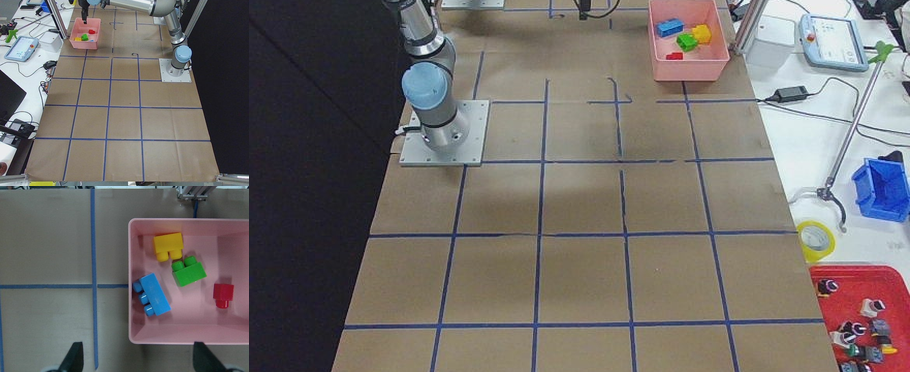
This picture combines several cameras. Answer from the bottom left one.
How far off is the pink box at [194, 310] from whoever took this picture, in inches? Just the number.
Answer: 17.5
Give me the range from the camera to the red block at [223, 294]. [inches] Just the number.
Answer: 16.1
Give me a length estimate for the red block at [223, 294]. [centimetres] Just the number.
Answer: 5.8
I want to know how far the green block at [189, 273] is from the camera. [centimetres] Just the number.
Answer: 40.7
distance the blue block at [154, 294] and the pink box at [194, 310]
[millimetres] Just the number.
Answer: 119
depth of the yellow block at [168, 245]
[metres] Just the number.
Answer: 0.405
